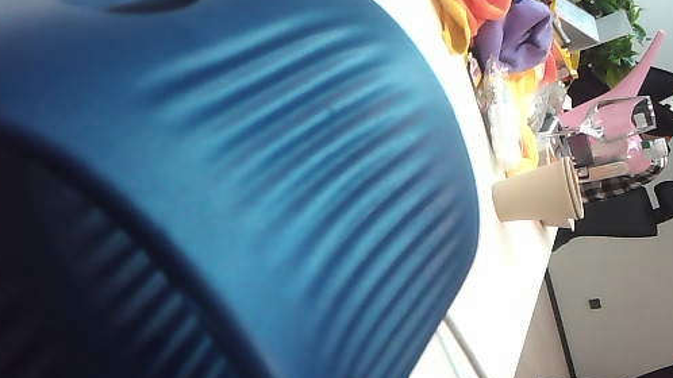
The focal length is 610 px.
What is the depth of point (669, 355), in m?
4.11
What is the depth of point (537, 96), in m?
1.03
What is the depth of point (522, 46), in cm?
90.2
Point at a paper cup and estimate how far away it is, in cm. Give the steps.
Pixel: (545, 192)
Edge pixels: (495, 203), (577, 187)
Size in pixels = sqrt((577 - 495)^2 + (203 - 187)^2) = 84 px
Actual size: about 10.1 cm
Distance from the camera = focal length * actual size / size in pixels = 610 * 10.1 / 84 = 73.3 cm
